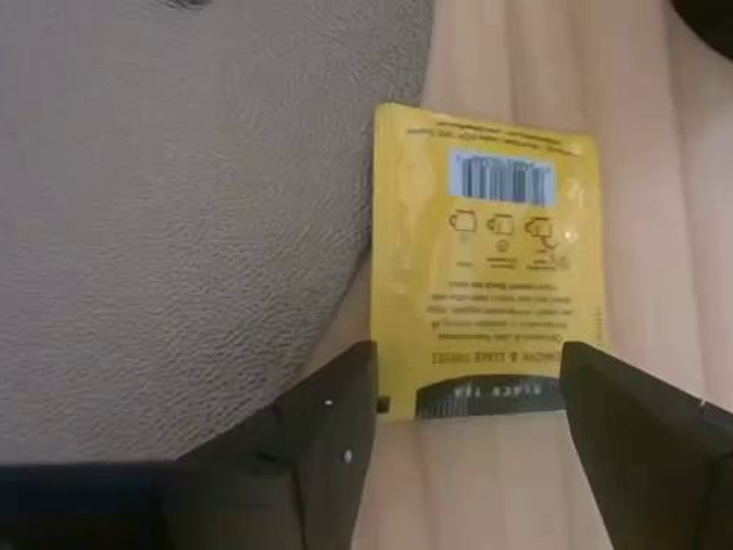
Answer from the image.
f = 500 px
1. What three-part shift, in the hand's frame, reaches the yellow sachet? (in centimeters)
right by 0.4 cm, up by 1.0 cm, forward by 1.7 cm
